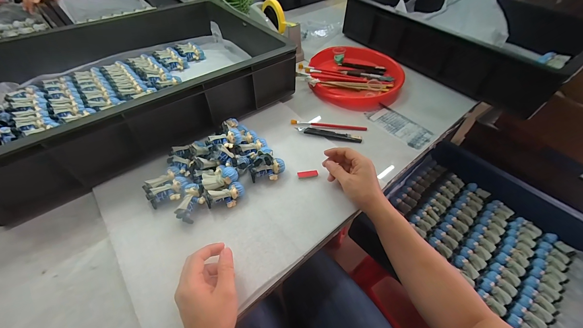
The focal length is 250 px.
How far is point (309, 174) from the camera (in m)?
0.447
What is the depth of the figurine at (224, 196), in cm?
39.6
